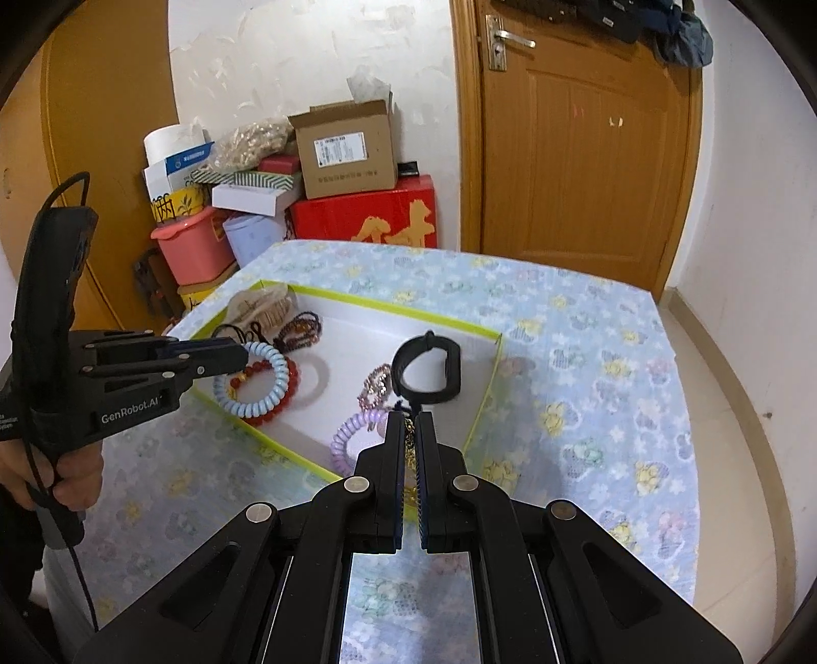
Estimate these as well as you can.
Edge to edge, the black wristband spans six centimetres.
